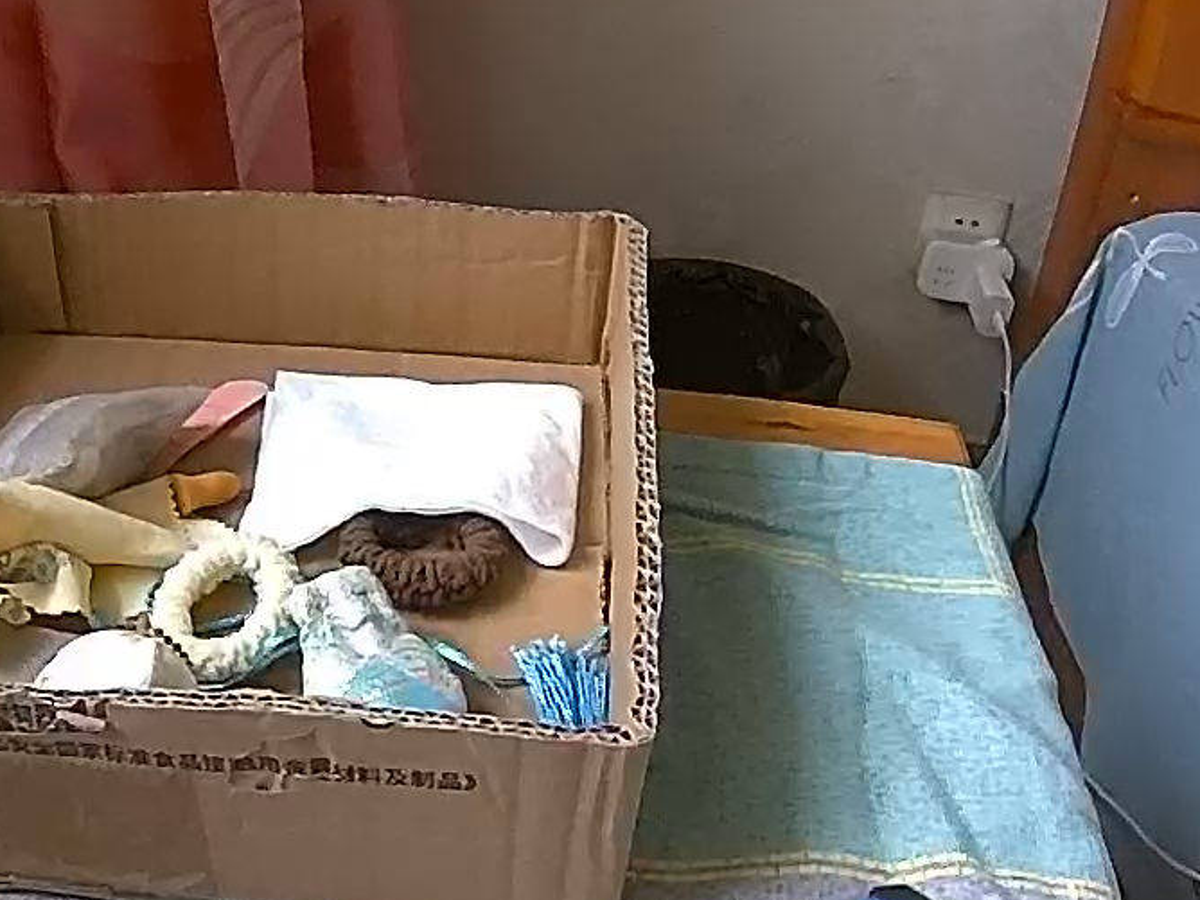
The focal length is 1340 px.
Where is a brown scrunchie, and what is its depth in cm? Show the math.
Location: (432, 557)
Endpoints: (341, 560), (506, 563)
Span in the image = √((506 − 341)² + (563 − 560)²) = 165 px
Actual span ≈ 4.7 cm
Depth = focal length × actual span ÷ span in the image = 1340 × 4.7 ÷ 165 = 38.2 cm
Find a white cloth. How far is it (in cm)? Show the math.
Location: (352, 444)
Endpoints: (260, 456), (579, 476)
Span in the image = √((579 − 260)² + (476 − 456)²) = 320 px
Actual span ≈ 10.4 cm
Depth = focal length × actual span ÷ span in the image = 1340 × 10.4 ÷ 320 = 43.5 cm
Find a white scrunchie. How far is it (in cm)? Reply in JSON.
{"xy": [221, 550], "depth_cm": 37.6}
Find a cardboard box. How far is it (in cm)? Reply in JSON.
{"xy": [22, 299], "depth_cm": 48.7}
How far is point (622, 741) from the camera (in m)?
0.271
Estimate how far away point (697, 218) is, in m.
1.169
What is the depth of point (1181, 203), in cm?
91.6
